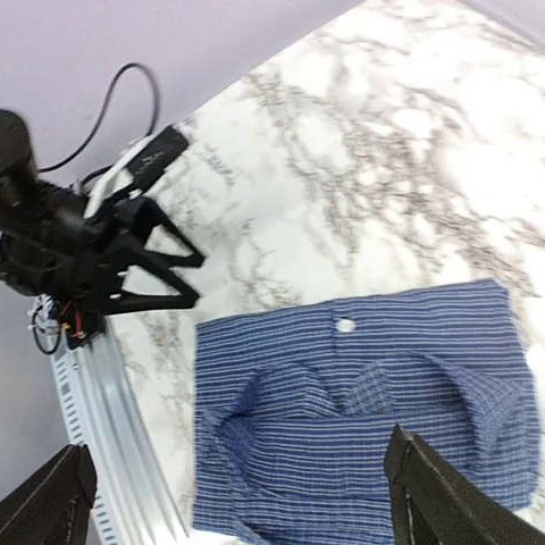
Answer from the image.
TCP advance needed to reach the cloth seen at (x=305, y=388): 0.186 m
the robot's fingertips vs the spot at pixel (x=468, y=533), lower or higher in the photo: higher
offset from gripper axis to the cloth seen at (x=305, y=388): right: 0.066 m, then down: 0.148 m
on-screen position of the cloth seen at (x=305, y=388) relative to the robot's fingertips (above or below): above
